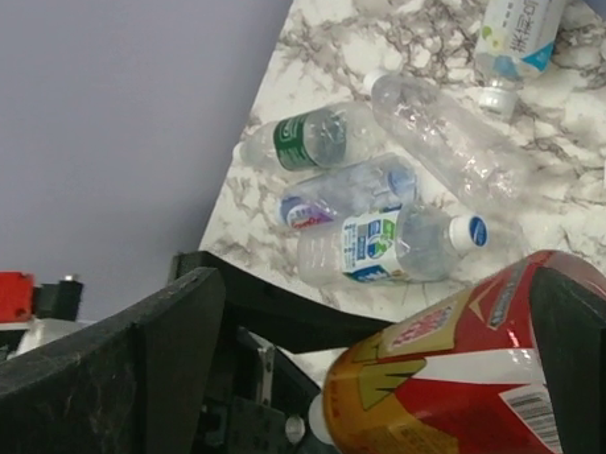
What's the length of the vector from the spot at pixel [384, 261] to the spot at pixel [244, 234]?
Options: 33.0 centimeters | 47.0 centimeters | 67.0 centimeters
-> 33.0 centimeters
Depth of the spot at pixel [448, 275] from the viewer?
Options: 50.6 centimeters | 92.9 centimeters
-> 50.6 centimeters
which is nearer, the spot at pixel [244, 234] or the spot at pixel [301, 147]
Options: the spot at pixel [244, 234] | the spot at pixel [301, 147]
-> the spot at pixel [301, 147]
